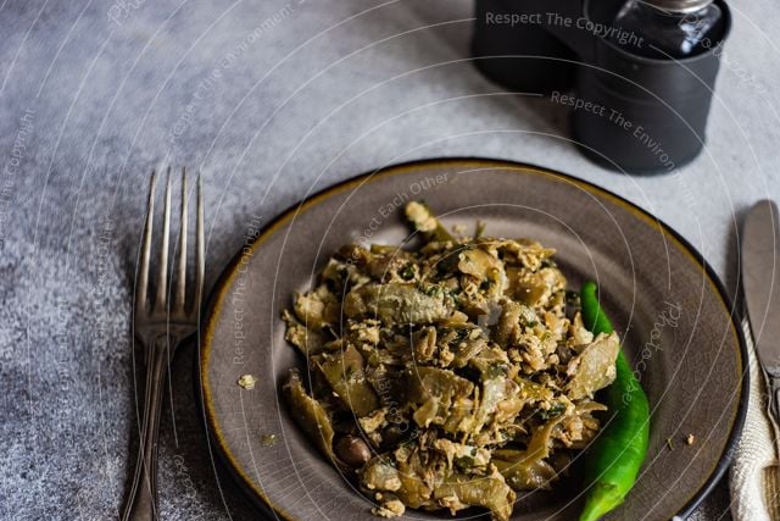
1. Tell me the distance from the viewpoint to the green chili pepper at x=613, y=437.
About 56.9 cm
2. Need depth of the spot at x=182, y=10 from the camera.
About 75.5 cm
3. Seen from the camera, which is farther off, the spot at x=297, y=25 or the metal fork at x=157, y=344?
The spot at x=297, y=25
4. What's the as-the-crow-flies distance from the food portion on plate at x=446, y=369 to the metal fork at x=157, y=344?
About 12.7 cm
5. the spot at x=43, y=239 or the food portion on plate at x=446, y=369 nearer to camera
The food portion on plate at x=446, y=369
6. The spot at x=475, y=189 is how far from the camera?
About 64.0 cm
